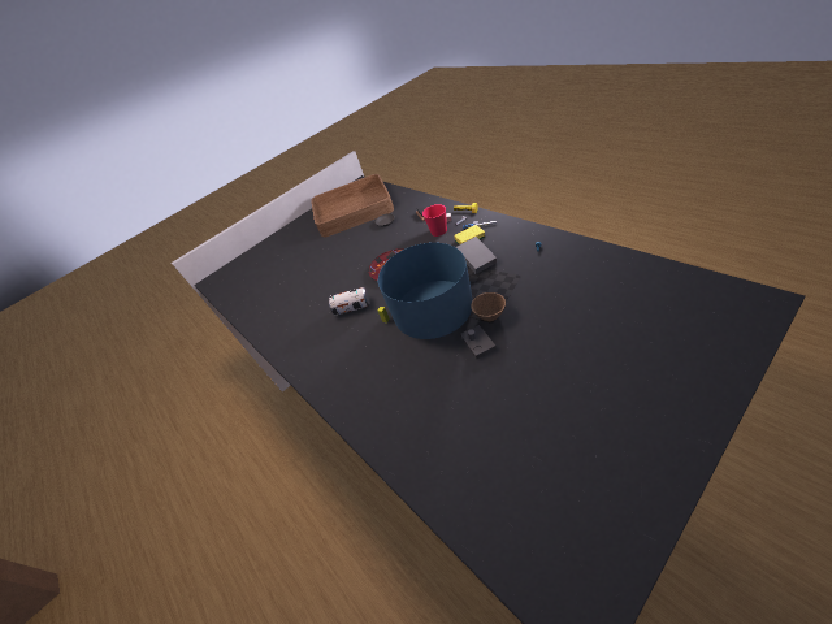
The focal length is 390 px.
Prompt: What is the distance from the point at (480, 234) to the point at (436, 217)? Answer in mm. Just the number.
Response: 170

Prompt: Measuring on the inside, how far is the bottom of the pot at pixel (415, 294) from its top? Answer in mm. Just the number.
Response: 152

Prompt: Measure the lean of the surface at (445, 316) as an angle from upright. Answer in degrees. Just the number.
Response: 1

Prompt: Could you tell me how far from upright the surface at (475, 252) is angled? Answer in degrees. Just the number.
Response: 77

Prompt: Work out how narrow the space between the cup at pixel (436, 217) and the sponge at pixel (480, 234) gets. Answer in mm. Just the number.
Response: 65

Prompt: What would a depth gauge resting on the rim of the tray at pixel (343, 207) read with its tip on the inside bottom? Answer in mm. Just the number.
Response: 60

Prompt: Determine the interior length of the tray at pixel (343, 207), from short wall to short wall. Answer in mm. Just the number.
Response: 327

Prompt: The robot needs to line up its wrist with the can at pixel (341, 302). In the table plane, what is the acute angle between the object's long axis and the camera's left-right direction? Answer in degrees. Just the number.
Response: 7

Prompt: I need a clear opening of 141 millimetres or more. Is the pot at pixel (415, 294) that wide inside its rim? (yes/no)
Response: Yes

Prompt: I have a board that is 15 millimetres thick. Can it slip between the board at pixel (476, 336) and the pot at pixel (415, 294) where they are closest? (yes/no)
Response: Yes

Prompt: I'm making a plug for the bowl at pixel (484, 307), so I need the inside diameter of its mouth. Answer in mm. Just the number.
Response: 90

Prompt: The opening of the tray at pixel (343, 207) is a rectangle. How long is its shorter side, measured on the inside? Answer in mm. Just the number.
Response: 275

